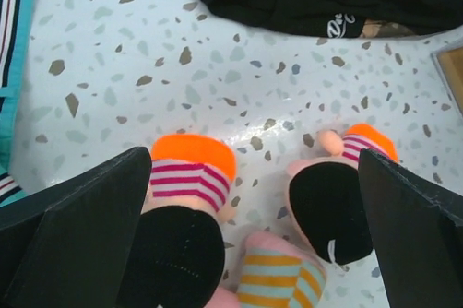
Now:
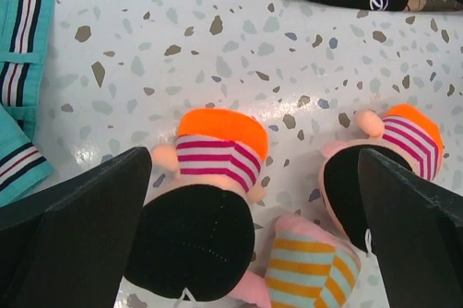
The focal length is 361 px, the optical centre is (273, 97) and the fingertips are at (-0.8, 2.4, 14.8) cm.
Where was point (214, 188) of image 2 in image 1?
[185, 209]
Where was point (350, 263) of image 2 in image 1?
[315, 273]
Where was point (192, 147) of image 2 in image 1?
[164, 170]
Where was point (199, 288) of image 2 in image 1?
[173, 304]
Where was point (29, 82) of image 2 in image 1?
[4, 115]
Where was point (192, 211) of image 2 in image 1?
[164, 231]
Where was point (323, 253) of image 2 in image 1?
[290, 265]
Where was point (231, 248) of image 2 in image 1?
[203, 264]
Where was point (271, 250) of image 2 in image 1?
[242, 266]
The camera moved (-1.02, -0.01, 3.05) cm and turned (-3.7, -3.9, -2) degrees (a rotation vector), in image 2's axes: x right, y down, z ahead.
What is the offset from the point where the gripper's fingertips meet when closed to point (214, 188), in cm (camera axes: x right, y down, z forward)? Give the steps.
Same point in image 1: (185, 209)
Lens distortion: small
Without the rotation = (185, 209) rotated by (3.7, 3.9, 2) degrees = (209, 180)
Disparity in y = 180 - 188 = -8 px, too small to triangulate
Estimated depth: about 30.2 cm
Right of the camera = (x - centre x) * depth / focal length = (214 - 273) * 30.2 / 361 = -4.9 cm
Down from the camera = (y - centre y) * depth / focal length = (188 - 97) * 30.2 / 361 = 7.6 cm
Offset = (right, down, depth) - fingertips = (-4.9, 7.6, 30.2) - (-0.8, 2.4, 14.8) = (-4.1, 5.2, 15.4) cm
Would the fingertips close on that exact spot? no
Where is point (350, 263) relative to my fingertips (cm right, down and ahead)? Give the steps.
Same point in image 1: (315, 273)
Lens distortion: small
Without the rotation = (315, 273) rotated by (3.7, 3.9, 2) degrees = (333, 248)
Disparity in x = 333 - 350 = -17 px
Pixels from centre = 333 - 273 = 60 px
Depth = (focal length * move right - pixels from centre * move ahead) / disparity = (361 * (-1.02) - 60 * 3.05) / (-17) = (-368.22 - 183) / (-17) = -551.22 / (-17) = 32.4 cm
Right of the camera: about 6.9 cm
Down from the camera: about 15.1 cm
Offset = (right, down, depth) - fingertips = (6.9, 15.1, 32.4) - (-0.8, 2.4, 14.8) = (7.7, 12.7, 17.6) cm
Would the fingertips close on that exact spot? no
